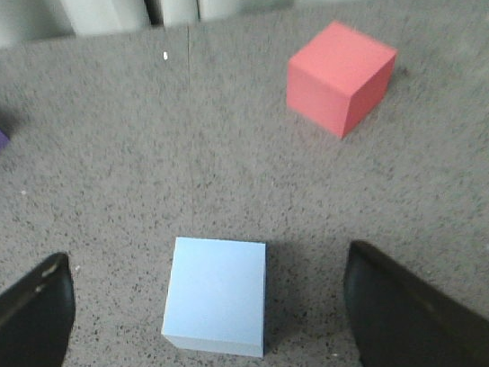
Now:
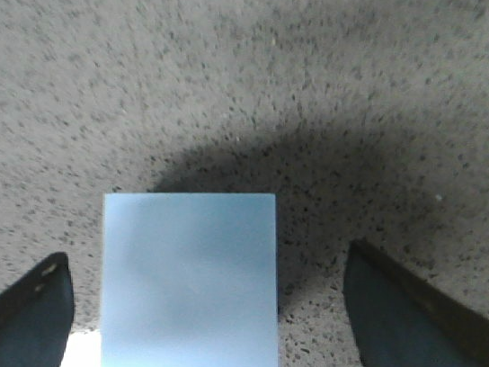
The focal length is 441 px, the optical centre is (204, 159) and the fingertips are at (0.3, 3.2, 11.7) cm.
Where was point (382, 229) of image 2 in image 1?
[335, 296]
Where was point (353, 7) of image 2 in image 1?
[318, 169]
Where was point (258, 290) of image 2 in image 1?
[254, 292]
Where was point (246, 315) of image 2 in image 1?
[247, 305]
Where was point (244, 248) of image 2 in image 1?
[247, 270]
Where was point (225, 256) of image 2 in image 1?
[237, 273]
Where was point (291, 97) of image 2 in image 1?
[281, 214]
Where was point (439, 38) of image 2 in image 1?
[367, 189]
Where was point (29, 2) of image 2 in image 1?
[135, 152]
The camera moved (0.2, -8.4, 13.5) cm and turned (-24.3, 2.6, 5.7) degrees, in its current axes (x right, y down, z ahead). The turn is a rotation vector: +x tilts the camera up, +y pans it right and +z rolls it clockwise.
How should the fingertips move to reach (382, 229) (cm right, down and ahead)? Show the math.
Match in image 1: (335, 296)
Lens distortion: small
Corrected for the turn = (335, 296) rotated by (24.3, -2.6, -5.7) degrees = (313, 92)
Shift in y = 92 - 229 = -137 px
Pixels from centre = 92 - 159 = -67 px
Depth = (focal length * move down - pixels from centre * move ahead) / shift = (441 * (-8.4) - (-67) * 13.5) / (-137) = (-3704.4 - (-904.5)) / (-137) = -2799.9 / (-137) = 20.4 cm
Right of the camera = (x - centre x) * depth / focal length = (382 - 204) * 20.4 / 441 = 8.2 cm
Down from the camera = (y - centre y) * depth / focal length = (229 - 159) * 20.4 / 441 = 3.2 cm
Offset = (right, down, depth) - fingertips = (8.2, 3.2, 20.4) - (0.3, 3.2, 11.7) = (7.9, 0.0, 8.7) cm
Is that point where the fingertips would close? no
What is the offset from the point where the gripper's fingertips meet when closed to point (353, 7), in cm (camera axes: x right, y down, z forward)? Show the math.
Match in image 1: (318, 169)
Lens distortion: small
Corrected for the turn = (318, 169) rotated by (24.3, -2.6, -5.7) degrees = (297, -39)
Shift in x = 297 - 353 = -56 px
Pixels from centre = 297 - 204 = 93 px
Depth = (focal length * move right - pixels from centre * move ahead) / shift = (441 * 0.2 - 93 * 13.5) / (-56) = (88.2 - 1255.5) / (-56) = -1167.3 / (-56) = 20.8 cm
Right of the camera = (x - centre x) * depth / focal length = (353 - 204) * 20.8 / 441 = 7.0 cm
Down from the camera = (y - centre y) * depth / focal length = (7 - 159) * 20.8 / 441 = -7.2 cm
Offset = (right, down, depth) - fingertips = (7.0, -7.2, 20.8) - (0.3, 3.2, 11.7) = (6.7, -10.4, 9.1) cm
Is that point where the fingertips would close? no
